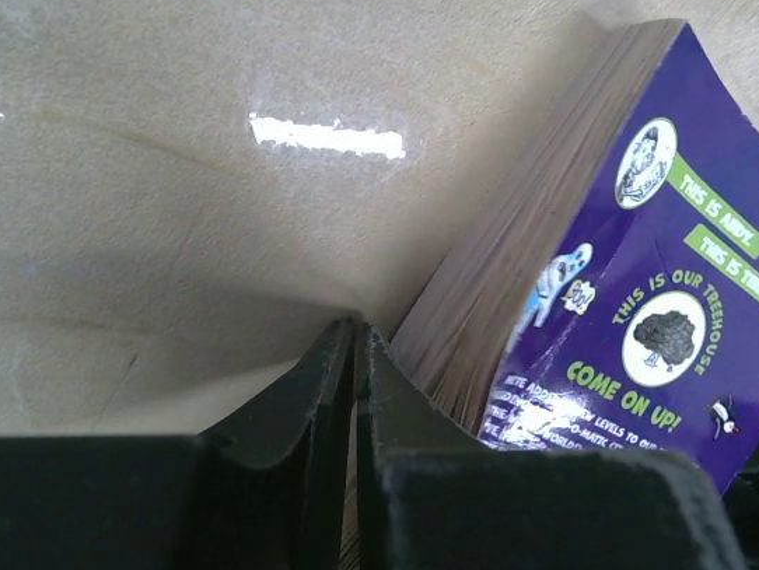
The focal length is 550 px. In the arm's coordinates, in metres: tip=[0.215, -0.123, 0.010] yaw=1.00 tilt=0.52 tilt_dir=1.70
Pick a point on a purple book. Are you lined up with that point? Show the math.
Purple book: at (667, 334)
Where the gripper would land: (351, 324)
Error right in the picture ≈ 0.081 m
Error up in the picture ≈ -0.003 m
Picture right, in the arm's axes = (cos(yaw), sin(yaw)) = (cos(1.00), sin(1.00)) = (0.540, 0.841)
Picture up, in the arm's axes = (-sin(yaw), cos(yaw)) = (-0.841, 0.540)
Move = error right · picture right + error up · picture up = 0.081 · (0.540, 0.841) + (-0.003) · (-0.841, 0.540) = (0.046, 0.067) m
Target = tip + move = (0.215, -0.123) + (0.046, 0.067) = (0.261, -0.056) m
Length of the move = √(0.046² + 0.067²) = 0.081 m
Lined up (within 0.02 m)? 0.081 ≥ 0.02, so no
